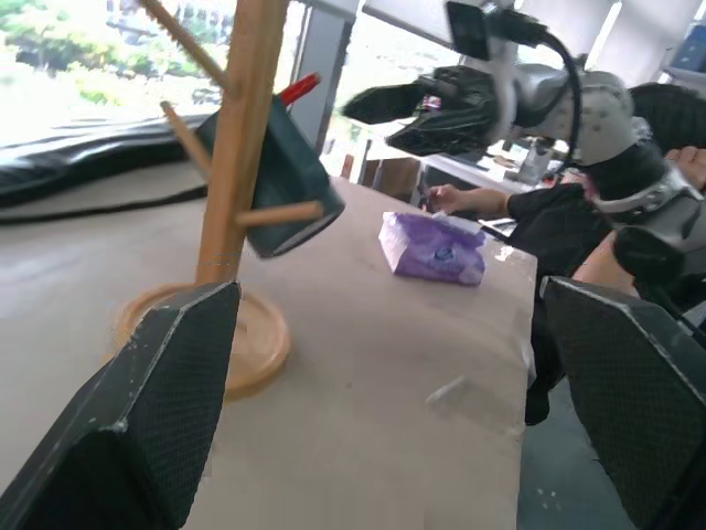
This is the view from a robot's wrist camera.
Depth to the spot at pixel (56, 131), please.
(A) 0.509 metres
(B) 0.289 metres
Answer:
(A)
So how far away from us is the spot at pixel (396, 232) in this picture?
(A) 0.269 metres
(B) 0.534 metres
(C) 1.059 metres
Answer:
(B)
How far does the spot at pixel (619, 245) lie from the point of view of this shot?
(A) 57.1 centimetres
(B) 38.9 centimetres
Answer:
(B)
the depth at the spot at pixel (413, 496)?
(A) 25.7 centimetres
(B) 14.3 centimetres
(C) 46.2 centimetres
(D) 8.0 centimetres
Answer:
(A)
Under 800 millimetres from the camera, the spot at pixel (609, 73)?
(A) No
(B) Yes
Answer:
(B)
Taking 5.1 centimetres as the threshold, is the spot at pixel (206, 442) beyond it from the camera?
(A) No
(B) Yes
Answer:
(B)
